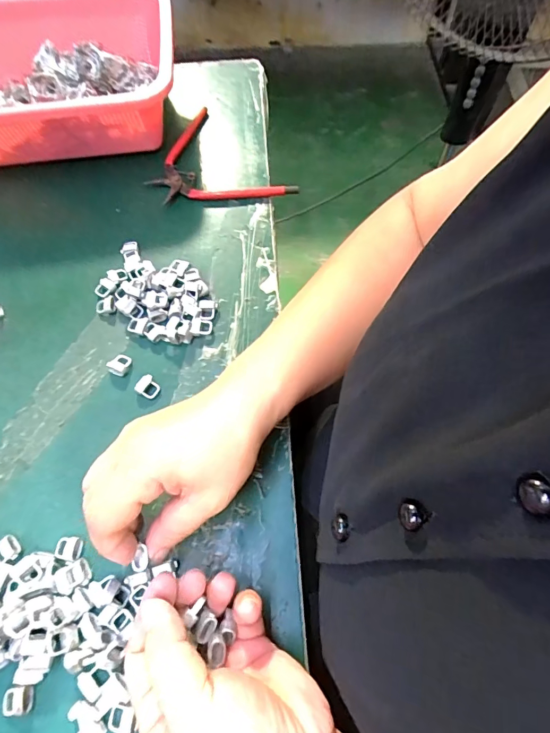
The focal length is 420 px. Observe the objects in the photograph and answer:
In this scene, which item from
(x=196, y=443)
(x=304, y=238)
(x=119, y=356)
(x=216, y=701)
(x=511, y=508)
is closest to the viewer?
(x=511, y=508)

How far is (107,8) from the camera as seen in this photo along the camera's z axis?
0.44 meters

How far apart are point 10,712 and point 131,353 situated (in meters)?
0.23

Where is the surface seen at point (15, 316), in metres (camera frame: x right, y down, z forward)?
(-0.223, -0.043, 0.358)

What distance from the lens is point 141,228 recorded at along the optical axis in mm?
396

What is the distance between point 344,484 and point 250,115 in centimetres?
44.2

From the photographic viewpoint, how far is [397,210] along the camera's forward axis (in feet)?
1.00

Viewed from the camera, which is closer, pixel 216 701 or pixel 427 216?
pixel 216 701

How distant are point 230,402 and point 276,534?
0.327 feet

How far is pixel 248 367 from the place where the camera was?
0.865 feet

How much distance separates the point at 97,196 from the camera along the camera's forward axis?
1.382 feet

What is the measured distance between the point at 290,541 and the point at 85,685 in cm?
14.1

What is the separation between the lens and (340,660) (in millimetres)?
184

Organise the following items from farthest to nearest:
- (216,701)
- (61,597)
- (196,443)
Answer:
(61,597), (196,443), (216,701)

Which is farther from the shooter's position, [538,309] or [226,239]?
[226,239]

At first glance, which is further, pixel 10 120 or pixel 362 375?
pixel 10 120

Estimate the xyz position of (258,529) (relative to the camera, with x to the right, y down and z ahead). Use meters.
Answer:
(-0.011, 0.109, 0.278)

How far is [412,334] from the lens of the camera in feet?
0.61

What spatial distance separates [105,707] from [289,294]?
1078 mm

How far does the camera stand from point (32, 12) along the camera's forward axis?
0.44m

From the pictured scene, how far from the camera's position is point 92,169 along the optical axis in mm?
434

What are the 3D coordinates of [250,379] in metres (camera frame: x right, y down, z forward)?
(-0.015, 0.008, 0.258)

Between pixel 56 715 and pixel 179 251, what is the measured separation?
34.3 cm
